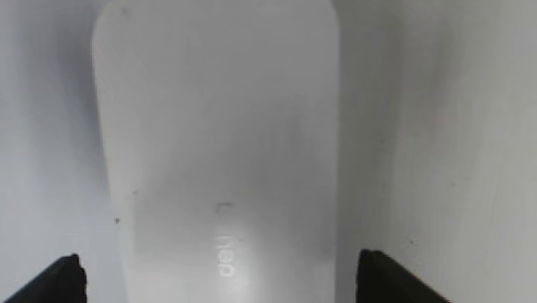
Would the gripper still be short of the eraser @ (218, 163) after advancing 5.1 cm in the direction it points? no
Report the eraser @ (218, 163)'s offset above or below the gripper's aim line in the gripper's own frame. 2.4 cm up
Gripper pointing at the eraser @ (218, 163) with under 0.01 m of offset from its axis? no
